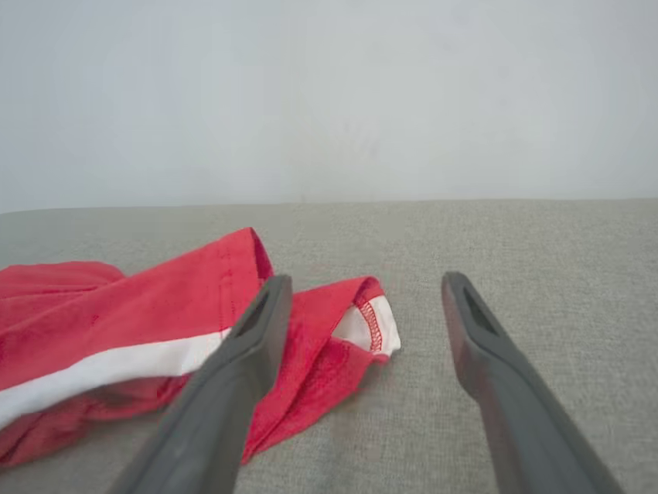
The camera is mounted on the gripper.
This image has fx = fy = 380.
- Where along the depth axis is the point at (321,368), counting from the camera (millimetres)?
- Approximately 175 millimetres.
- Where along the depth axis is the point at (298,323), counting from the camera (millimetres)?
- Approximately 185 millimetres.
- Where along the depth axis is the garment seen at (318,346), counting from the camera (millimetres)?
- Approximately 173 millimetres.
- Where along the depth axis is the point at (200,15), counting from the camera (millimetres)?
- Approximately 501 millimetres.
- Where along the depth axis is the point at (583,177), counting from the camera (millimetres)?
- Approximately 438 millimetres.
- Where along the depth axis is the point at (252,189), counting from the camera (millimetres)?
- Approximately 597 millimetres.
